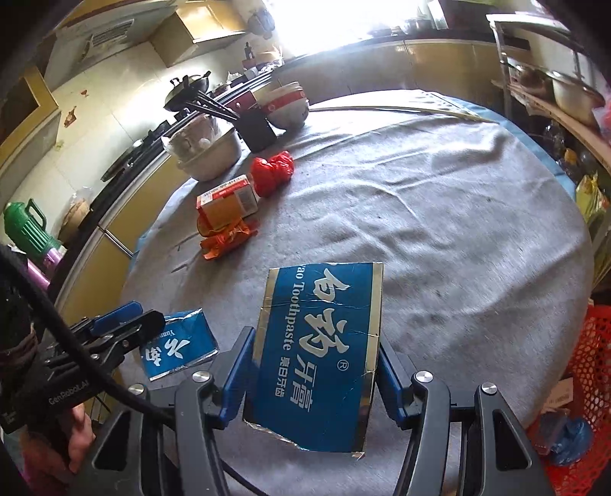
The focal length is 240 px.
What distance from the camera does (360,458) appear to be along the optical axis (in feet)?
0.373

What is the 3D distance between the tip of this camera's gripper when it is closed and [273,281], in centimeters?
4.0

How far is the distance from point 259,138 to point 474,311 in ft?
1.756

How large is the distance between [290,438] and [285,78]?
1.719 metres

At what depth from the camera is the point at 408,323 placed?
0.520ft

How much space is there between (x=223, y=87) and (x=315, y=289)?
1.724 meters

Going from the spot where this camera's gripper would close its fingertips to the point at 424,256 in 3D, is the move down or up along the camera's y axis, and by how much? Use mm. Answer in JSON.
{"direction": "up", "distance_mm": 47}

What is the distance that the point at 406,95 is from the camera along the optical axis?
1.401ft

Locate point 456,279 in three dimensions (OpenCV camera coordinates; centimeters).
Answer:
(11.7, 0.8, 15.9)

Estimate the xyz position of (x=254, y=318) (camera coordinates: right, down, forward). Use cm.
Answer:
(-5.2, 4.7, 21.8)

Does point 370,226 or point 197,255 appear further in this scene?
point 197,255

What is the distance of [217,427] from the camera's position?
0.062 m

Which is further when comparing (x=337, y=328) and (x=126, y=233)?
(x=126, y=233)

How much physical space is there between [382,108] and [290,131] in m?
0.227

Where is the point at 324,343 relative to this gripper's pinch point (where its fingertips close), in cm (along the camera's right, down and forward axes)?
(0.5, -0.6, -3.5)

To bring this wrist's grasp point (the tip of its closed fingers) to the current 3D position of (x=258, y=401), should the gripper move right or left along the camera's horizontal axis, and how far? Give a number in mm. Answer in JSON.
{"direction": "left", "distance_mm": 23}

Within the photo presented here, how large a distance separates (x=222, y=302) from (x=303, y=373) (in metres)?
0.184

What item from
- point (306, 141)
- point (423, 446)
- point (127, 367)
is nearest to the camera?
point (423, 446)

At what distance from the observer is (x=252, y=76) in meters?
1.268

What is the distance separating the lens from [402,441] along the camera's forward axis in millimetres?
111

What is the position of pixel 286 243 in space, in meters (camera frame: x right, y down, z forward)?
(-0.025, -0.029, 0.262)

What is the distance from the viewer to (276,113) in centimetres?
45.1

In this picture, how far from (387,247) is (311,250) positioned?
77 millimetres

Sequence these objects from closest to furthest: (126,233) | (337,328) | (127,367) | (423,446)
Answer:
1. (423,446)
2. (337,328)
3. (127,367)
4. (126,233)

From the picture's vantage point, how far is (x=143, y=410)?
0.054 m

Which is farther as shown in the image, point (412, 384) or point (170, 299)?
point (170, 299)

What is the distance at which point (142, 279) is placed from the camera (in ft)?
1.246
